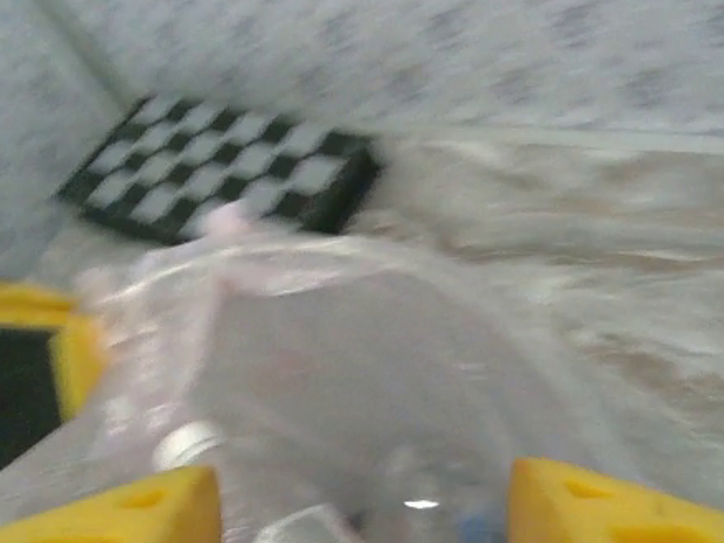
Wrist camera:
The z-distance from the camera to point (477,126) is 25.8 in.
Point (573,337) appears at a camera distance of 19.2 in.
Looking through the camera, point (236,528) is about 10.3 in away.
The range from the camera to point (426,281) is 9.0 in.
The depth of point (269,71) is 28.5 in.
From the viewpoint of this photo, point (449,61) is 24.2 in away.
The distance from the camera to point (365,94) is 27.4 in.
